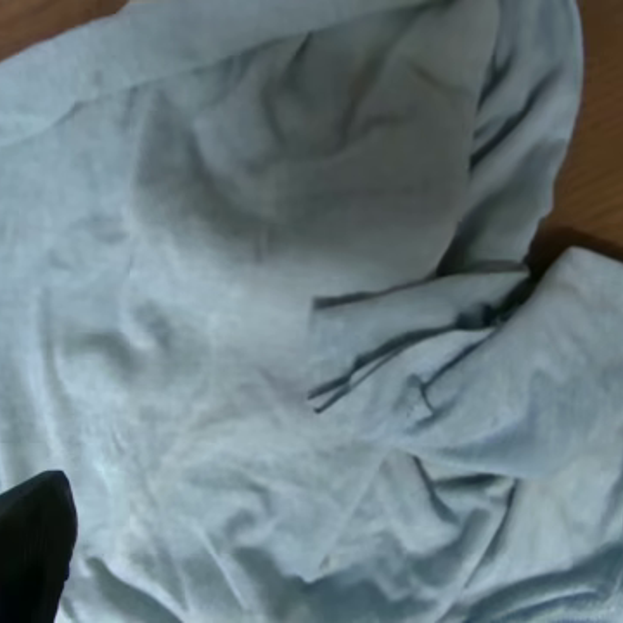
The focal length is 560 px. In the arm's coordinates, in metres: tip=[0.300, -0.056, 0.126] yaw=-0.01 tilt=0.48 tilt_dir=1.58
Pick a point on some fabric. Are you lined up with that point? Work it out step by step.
Fabric: pixel (168, 288)
Going straight down, the gripper lands at: (350, 411)
Offset right in the image ≈ -0.078 m
Offset up in the image ≈ 0.050 m
Image right, in the arm's axes = (cos(yaw), sin(yaw)) = (cos(-0.01), sin(-0.01)) = (1.000, -0.010)
Image up, in the arm's axes = (-sin(yaw), cos(yaw)) = (0.010, 1.000)
Move = offset right · image right + offset up · image up = -0.078 · (1.000, -0.010) + 0.050 · (0.010, 1.000) = (-0.077, 0.051) m
New position = tip + move = (0.300, -0.056) + (-0.077, 0.051) = (0.223, -0.005) m
Distance to move = √((-0.077)² + 0.051²) = 0.092 m
Lined up (within 0.02 m)? 0.092 ≥ 0.02, so no
